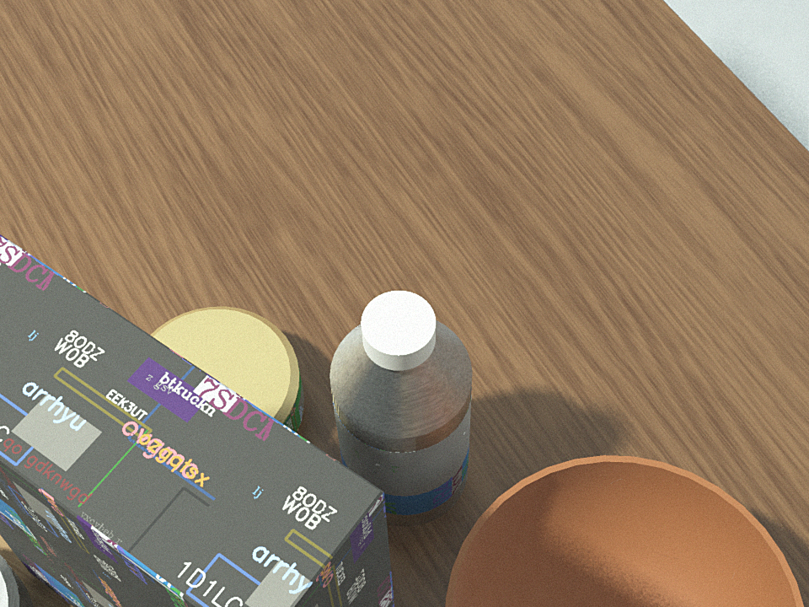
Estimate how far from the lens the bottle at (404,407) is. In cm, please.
54.2 cm
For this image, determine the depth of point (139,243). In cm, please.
72.3 cm
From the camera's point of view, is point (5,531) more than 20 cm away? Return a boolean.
True
